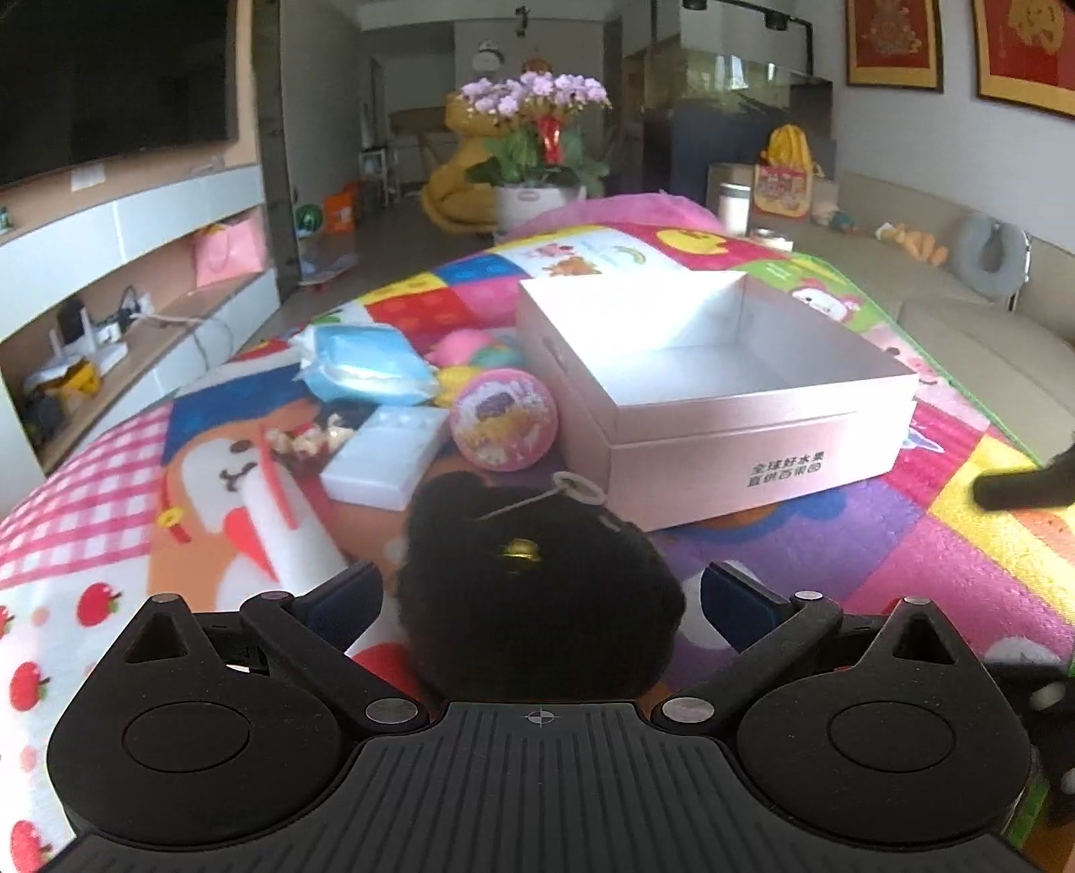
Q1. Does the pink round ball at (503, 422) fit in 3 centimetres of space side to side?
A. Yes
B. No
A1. B

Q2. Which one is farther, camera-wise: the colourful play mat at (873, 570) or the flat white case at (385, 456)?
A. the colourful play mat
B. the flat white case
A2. B

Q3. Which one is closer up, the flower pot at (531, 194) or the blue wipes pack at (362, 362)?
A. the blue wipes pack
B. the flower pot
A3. A

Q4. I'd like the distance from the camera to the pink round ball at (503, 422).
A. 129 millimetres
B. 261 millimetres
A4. B

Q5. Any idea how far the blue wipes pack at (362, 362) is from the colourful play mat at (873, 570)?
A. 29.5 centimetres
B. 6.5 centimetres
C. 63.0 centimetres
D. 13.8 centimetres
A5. A

